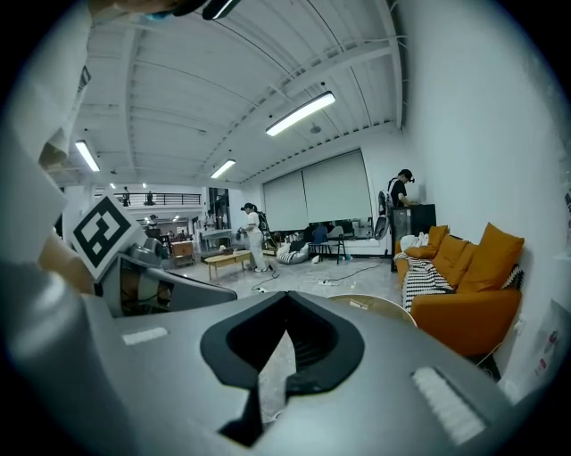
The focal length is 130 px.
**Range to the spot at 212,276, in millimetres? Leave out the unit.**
2535

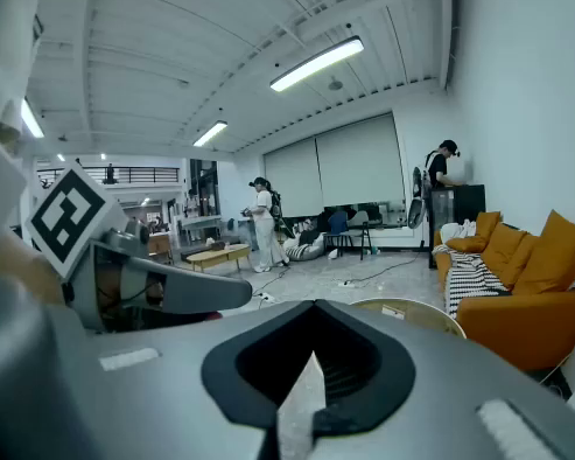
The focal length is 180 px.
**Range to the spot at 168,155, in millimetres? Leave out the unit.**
3768

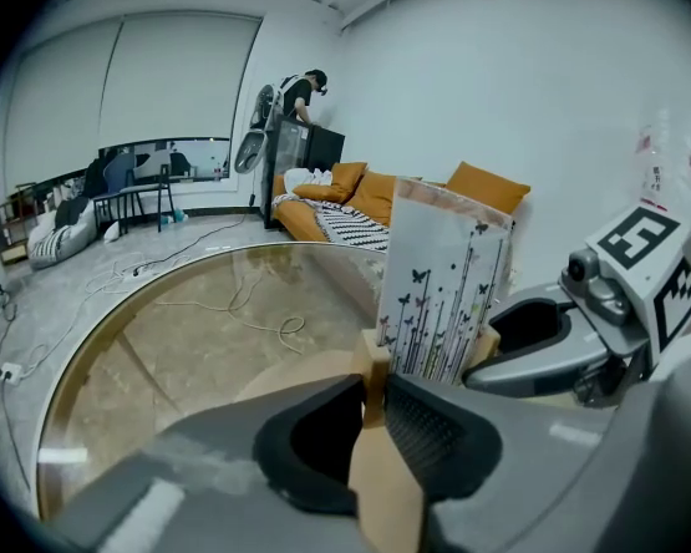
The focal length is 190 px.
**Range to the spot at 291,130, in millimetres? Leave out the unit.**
1372

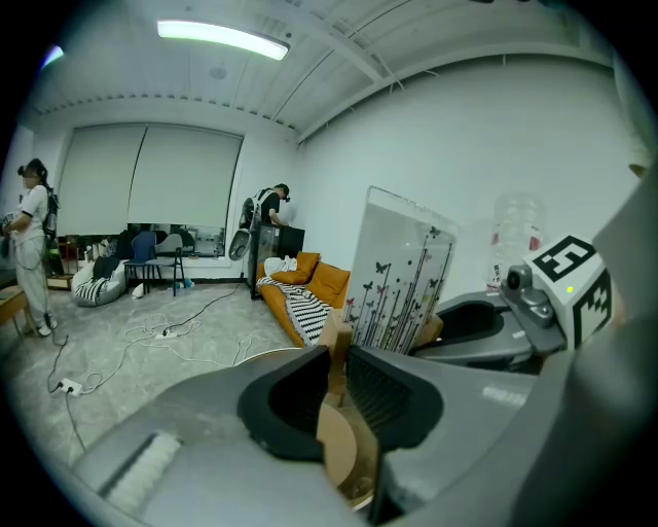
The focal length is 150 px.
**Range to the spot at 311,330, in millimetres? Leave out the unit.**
912

